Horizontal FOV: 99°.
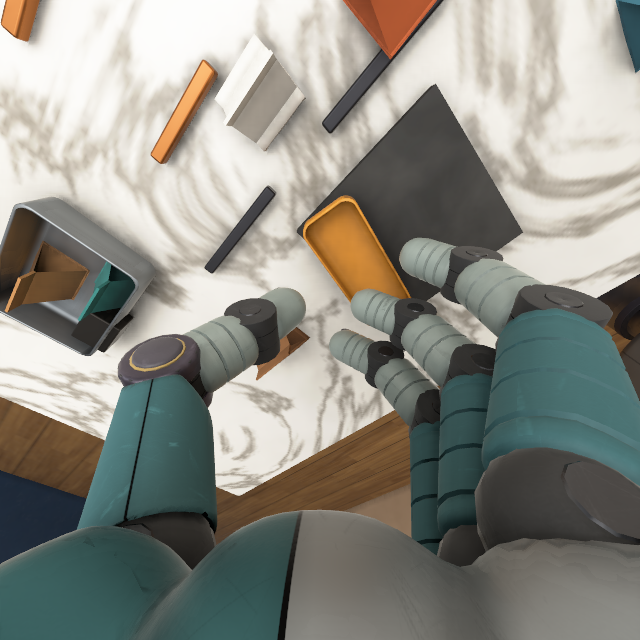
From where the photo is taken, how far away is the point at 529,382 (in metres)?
0.070

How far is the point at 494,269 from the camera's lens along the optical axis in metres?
0.129

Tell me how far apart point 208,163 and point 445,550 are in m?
0.272

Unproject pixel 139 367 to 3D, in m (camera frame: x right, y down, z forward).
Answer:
(-0.079, 0.021, 0.119)

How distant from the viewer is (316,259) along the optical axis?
0.265 meters

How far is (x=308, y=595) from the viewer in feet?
0.097

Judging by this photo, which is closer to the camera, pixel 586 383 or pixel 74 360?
pixel 586 383

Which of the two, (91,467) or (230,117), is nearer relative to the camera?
(230,117)

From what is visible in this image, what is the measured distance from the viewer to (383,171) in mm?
212

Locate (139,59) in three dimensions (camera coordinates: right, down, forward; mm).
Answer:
(-124, -179, 187)

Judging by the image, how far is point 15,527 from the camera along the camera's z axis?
2195 millimetres

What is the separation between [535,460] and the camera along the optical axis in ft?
0.173

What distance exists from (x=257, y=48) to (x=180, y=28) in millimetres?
54

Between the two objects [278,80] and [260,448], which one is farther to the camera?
[260,448]

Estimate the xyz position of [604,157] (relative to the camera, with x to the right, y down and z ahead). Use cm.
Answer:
(22.6, -12.9, 21.6)

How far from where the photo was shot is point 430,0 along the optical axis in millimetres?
162

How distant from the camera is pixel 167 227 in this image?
0.250 metres

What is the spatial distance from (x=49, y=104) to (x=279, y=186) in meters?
0.175

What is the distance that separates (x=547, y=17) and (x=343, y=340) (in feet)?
0.811

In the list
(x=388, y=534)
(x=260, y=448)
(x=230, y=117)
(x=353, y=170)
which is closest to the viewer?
(x=388, y=534)

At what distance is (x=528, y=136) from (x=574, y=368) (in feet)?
0.748

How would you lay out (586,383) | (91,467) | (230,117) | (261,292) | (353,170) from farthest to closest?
1. (91,467)
2. (261,292)
3. (353,170)
4. (230,117)
5. (586,383)

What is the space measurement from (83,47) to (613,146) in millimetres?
393
